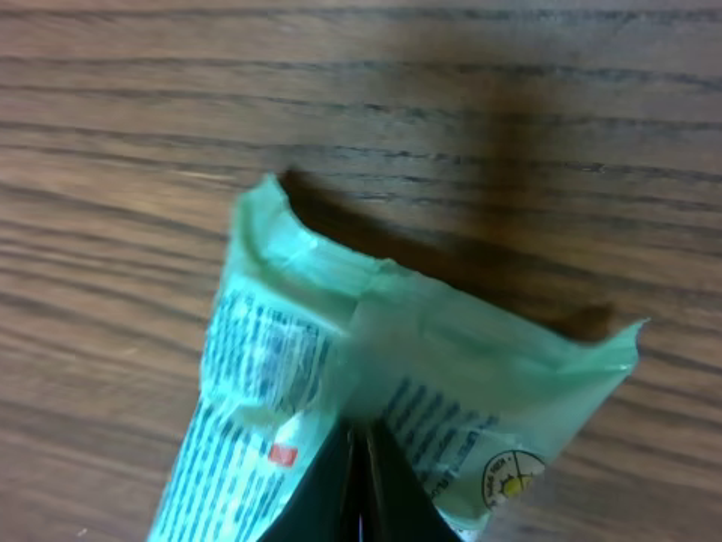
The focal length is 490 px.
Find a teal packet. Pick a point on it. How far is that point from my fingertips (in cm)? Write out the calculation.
Where the fingertips would meet: at (358, 448), depth ≈ 9.5 cm
Teal packet: at (345, 337), depth ≈ 9.2 cm
Ahead = object depth - fingertip depth = 9.2 - 9.5 = -0.3 cm
Right of the fingertips ≈ -0.3 cm
Down from the fingertips ≈ -2.2 cm
Distance = √(ahead² + right² + down²) = √((-0.3)² + (-0.3)² + (-2.2)²) = 2.2 cm
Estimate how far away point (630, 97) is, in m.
0.087
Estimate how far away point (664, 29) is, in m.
0.083
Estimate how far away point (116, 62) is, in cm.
10.3
